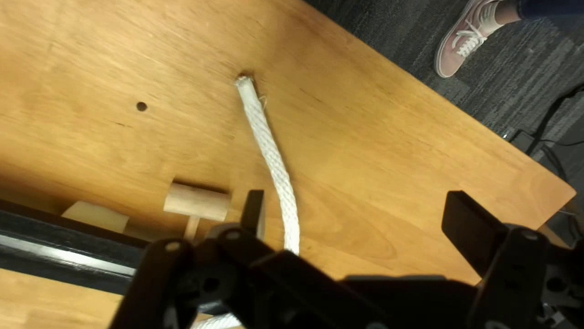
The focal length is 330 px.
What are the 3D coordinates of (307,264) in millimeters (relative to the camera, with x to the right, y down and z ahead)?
(4, 27, 93)

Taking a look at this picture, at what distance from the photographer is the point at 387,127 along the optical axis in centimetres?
36.3

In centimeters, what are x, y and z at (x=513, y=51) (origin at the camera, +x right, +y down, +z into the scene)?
(83.1, -43.2, 126.1)

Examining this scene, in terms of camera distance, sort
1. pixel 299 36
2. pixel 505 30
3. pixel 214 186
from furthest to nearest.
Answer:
pixel 505 30 → pixel 214 186 → pixel 299 36

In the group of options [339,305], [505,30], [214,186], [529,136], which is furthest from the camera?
[529,136]

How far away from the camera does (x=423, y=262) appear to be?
1.550 feet

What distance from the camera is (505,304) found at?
0.076 meters

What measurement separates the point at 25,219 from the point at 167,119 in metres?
0.148

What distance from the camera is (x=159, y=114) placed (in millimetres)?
321

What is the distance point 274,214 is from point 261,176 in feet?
0.174

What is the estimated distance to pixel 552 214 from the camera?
1.521ft

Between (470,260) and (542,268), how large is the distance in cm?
4.8

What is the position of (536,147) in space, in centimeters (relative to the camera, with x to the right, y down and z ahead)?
(107.6, -8.4, 148.1)

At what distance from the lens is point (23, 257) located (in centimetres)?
31.5

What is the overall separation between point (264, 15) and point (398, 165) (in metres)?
0.219

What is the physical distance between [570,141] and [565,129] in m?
0.080

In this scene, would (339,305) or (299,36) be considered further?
(299,36)

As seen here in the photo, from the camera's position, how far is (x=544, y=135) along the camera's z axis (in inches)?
57.55

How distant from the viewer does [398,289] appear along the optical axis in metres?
0.092

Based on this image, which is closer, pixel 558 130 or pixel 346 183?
pixel 346 183

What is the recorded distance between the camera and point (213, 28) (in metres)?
0.292

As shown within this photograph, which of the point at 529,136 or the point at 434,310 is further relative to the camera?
the point at 529,136

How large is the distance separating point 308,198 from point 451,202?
24.4 cm
